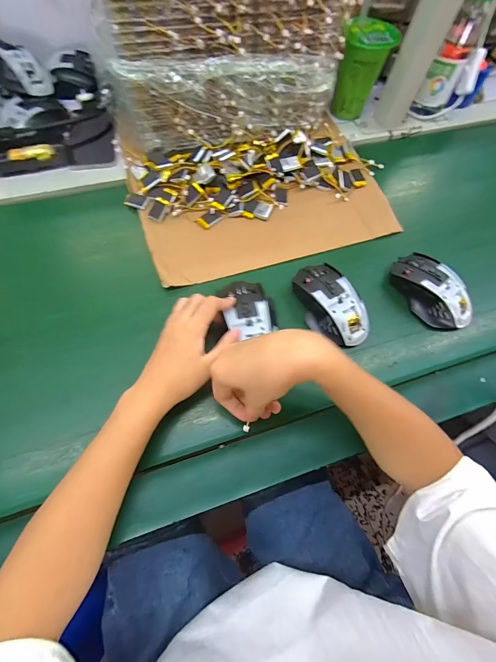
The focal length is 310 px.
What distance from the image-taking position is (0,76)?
19.29 inches

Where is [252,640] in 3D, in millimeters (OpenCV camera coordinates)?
(4, 309, 314)

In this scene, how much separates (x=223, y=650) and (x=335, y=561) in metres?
0.160

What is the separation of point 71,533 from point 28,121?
22.45 inches

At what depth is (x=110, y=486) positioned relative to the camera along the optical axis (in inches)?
10.81

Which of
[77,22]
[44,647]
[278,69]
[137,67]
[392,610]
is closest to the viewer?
[44,647]

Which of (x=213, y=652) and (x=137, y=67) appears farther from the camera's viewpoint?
(x=137, y=67)

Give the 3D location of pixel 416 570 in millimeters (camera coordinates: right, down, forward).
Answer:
(170, 241, 316)

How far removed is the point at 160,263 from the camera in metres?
0.417

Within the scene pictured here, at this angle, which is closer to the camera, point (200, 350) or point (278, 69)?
point (200, 350)

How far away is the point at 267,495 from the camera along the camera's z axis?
0.398 m

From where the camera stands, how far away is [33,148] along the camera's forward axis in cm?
46.4

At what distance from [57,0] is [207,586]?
2.990 ft

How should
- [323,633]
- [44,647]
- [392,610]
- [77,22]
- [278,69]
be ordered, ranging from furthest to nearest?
[77,22], [278,69], [323,633], [392,610], [44,647]

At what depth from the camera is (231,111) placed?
1.521 feet

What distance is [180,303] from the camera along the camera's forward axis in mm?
355

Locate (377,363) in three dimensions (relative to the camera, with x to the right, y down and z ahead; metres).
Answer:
(0.159, 0.040, 0.384)

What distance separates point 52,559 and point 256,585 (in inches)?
8.91

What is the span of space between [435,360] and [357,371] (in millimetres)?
202

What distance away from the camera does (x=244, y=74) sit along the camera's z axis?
0.424 meters

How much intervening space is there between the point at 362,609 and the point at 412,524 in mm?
92

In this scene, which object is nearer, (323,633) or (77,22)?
(323,633)

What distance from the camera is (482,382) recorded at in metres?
0.377
